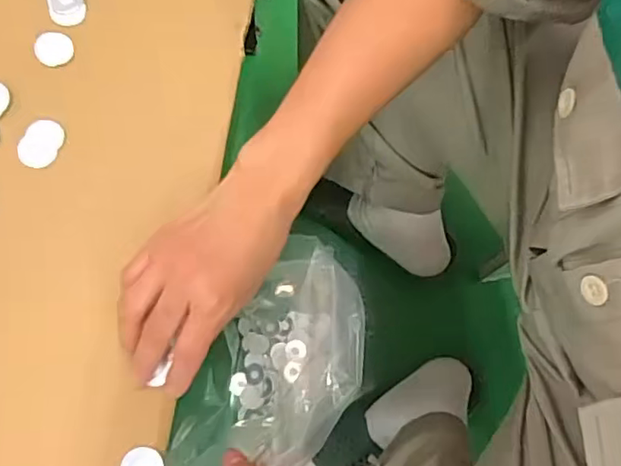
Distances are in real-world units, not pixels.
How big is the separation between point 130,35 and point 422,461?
44.2cm

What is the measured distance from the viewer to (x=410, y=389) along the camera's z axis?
650 millimetres

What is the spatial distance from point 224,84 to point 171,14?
70 millimetres

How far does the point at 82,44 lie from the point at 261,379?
43.9 centimetres

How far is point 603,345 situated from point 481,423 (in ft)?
1.966

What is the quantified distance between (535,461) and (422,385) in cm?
22.9

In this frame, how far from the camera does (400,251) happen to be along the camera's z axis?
27.30 inches

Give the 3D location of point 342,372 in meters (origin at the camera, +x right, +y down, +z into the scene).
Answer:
(0.023, 0.100, 0.417)

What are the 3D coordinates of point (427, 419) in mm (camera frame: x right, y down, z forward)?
(116, 186, 582)

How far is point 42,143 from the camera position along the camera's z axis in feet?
1.373

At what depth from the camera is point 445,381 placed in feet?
2.131

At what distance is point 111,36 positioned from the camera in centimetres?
45.1

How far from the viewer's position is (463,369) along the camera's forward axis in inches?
25.79

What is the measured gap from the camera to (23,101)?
42.8 cm

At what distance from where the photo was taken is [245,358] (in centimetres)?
72.8

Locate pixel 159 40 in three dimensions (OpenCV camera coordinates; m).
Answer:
(-0.117, -0.148, 0.454)

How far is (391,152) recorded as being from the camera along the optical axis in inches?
23.30

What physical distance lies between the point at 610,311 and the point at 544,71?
0.742ft
